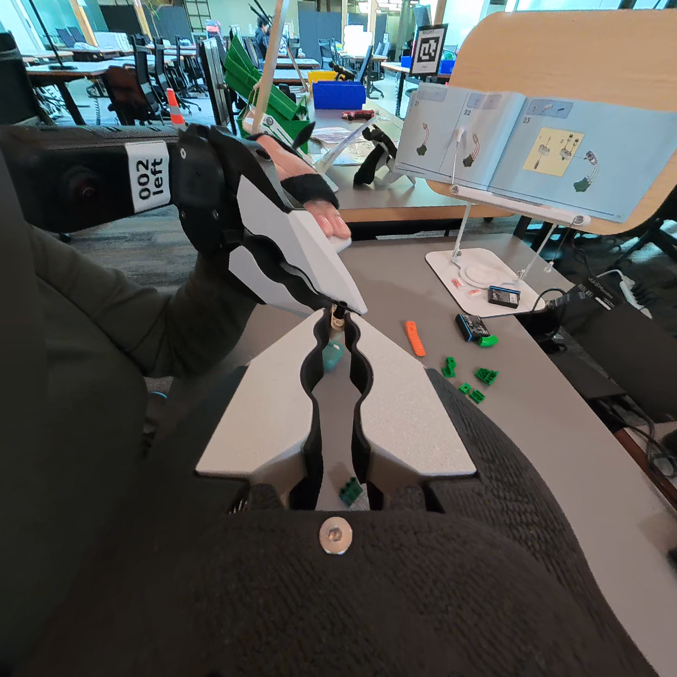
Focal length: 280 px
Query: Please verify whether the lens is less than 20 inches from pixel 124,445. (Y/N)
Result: Y
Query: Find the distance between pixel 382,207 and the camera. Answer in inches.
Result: That's 25.8 inches.
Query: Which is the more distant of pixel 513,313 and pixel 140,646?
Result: Pixel 513,313 is the more distant one.
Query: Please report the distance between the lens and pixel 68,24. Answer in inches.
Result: It's roughly 176.8 inches from the lens.
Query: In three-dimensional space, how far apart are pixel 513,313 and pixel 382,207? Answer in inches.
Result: 14.3 inches or so.
